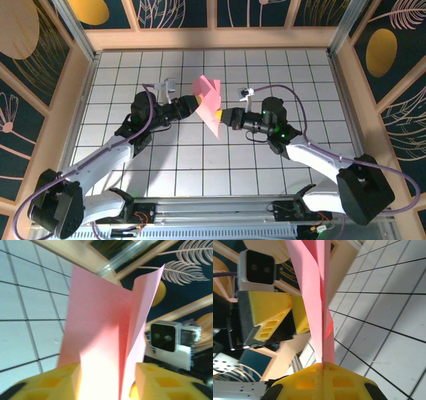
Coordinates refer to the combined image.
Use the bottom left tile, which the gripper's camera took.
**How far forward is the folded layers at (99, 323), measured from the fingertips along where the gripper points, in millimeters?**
About 30 millimeters

